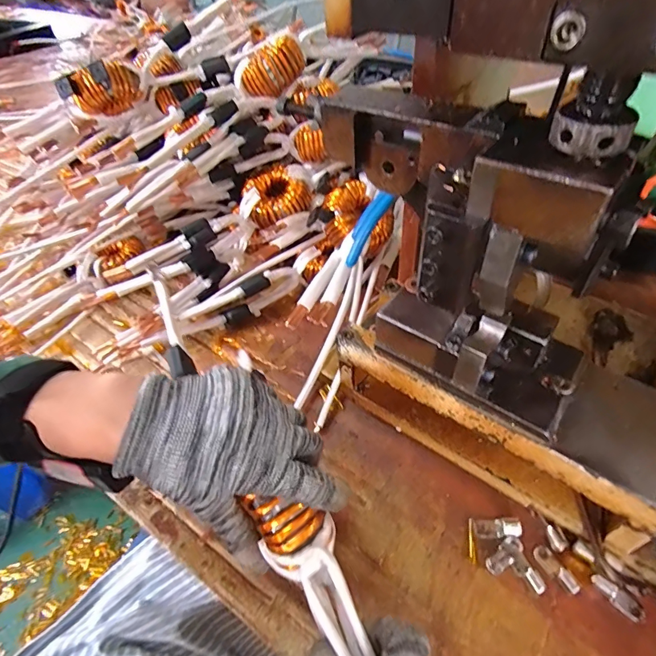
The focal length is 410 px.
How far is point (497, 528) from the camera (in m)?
0.30
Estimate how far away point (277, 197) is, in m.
0.47
